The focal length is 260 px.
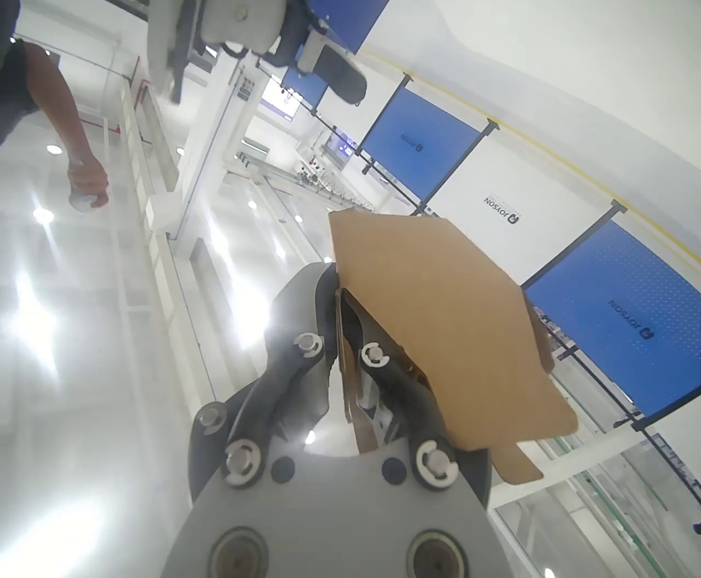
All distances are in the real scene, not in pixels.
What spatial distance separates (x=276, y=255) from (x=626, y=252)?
19.591ft

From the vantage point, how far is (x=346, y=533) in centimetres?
5.0

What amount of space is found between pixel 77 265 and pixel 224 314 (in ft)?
8.938

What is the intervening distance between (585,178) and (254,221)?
6.497 metres

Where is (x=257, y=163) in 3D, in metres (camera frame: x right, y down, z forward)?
(-2.085, -3.145, 6.485)

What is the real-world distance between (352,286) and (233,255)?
6446 mm

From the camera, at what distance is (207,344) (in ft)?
16.660

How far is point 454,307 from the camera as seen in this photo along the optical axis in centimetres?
10.6

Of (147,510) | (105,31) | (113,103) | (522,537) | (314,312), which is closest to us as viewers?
(314,312)

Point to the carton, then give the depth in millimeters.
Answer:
(444, 339), 94 millimeters

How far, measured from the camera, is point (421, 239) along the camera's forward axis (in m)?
0.146

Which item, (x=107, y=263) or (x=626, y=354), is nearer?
(x=626, y=354)

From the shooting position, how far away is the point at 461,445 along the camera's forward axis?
0.068m

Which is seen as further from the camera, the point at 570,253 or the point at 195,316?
the point at 195,316

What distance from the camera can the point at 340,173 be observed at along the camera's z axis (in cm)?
661.7

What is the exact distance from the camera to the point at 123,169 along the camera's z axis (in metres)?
6.189

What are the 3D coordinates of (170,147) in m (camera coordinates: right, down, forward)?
(-4.247, -3.510, 6.276)

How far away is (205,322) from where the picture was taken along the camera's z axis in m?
5.344
